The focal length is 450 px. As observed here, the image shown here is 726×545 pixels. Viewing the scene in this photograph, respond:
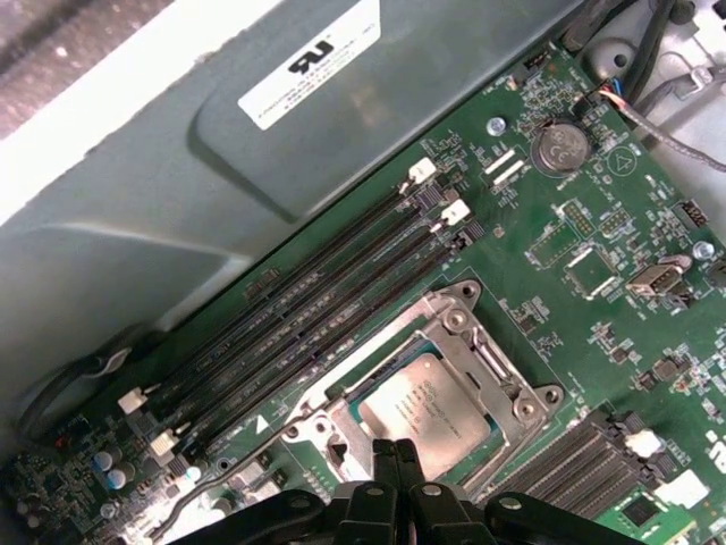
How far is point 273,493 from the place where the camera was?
186 millimetres

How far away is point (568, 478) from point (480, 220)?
112 mm

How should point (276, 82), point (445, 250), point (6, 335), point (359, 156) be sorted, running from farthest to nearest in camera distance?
point (445, 250) → point (359, 156) → point (6, 335) → point (276, 82)

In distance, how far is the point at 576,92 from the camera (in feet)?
0.62

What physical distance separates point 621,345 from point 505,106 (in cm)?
11.2

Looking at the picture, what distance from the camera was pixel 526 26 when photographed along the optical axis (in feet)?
0.53

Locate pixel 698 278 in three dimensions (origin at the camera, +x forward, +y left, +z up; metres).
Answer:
(0.187, -0.141, 0.000)

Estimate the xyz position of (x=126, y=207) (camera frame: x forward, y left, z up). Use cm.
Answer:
(8.1, 4.3, 1.3)

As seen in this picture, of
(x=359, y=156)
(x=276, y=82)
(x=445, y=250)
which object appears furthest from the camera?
(x=445, y=250)

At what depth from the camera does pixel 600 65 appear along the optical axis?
0.20 meters

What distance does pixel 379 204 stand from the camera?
18.4 centimetres

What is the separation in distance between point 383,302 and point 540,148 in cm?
9.0

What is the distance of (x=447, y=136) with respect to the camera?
189mm

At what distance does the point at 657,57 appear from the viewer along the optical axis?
0.20 meters

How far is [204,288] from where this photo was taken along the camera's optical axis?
18.4cm

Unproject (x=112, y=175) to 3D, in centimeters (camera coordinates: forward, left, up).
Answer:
(6.9, 3.9, 1.6)

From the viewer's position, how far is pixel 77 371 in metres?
0.15

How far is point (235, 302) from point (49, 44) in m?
0.15

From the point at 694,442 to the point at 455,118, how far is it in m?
0.17

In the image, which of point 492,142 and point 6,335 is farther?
point 492,142

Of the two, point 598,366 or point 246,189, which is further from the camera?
point 598,366

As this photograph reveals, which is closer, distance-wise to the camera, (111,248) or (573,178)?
(111,248)

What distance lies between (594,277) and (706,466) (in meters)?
0.09
